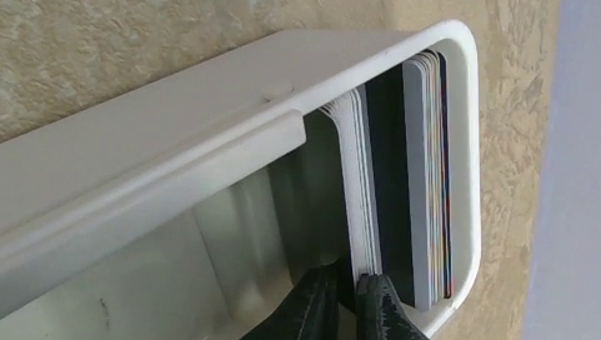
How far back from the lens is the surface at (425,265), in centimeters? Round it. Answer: about 16 cm
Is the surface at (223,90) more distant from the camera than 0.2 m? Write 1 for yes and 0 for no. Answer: 0
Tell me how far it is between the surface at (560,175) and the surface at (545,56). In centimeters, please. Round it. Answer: about 9 cm
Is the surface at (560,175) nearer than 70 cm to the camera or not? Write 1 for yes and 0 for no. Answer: 1
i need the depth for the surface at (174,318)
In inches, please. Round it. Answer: about 7 in
